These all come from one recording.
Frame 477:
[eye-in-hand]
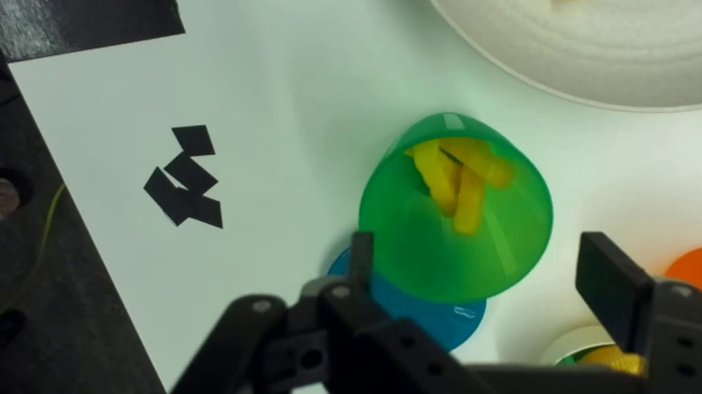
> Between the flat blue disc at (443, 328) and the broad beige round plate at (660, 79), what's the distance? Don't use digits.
Seven inches
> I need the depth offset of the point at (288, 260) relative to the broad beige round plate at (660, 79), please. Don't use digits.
Four inches
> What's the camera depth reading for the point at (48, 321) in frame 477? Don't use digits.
Fifty-six inches
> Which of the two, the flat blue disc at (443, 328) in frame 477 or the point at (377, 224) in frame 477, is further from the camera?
The flat blue disc at (443, 328) in frame 477
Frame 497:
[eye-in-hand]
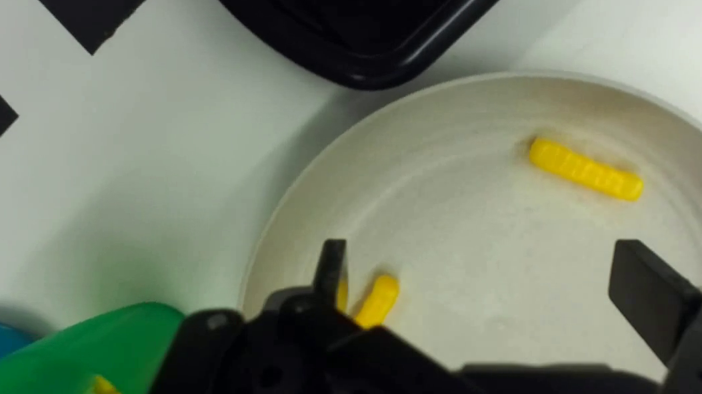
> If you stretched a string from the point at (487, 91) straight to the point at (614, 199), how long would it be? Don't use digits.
Three inches
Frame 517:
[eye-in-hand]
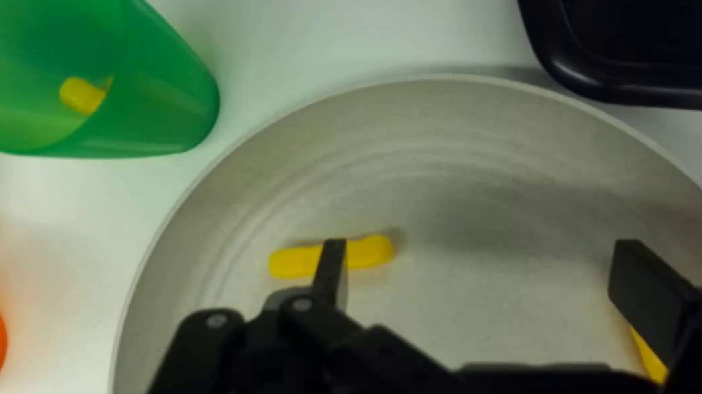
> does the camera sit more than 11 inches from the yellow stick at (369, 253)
No
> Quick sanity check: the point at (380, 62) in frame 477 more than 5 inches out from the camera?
Yes
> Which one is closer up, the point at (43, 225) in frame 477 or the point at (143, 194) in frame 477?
The point at (143, 194) in frame 477
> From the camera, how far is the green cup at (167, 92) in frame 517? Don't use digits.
Eight inches
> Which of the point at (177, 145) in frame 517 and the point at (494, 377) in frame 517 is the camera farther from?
The point at (177, 145) in frame 517
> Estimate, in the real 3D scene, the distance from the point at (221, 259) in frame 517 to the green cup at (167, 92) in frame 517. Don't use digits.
Three inches
